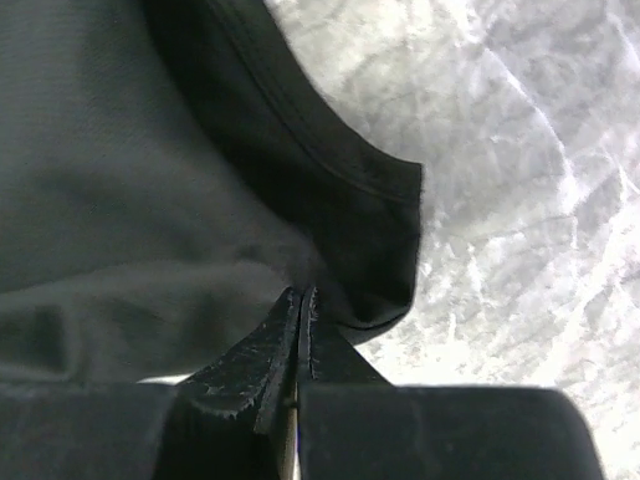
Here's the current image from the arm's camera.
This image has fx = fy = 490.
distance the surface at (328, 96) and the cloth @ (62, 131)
0.08 meters or so.
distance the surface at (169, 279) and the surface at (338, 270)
0.06 meters or so.
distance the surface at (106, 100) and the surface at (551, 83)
0.14 meters or so.
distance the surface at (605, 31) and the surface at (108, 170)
0.16 meters or so.
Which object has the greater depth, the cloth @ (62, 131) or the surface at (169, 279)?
The surface at (169, 279) is the more distant one.
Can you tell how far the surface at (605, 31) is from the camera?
Looks like 0.15 meters.
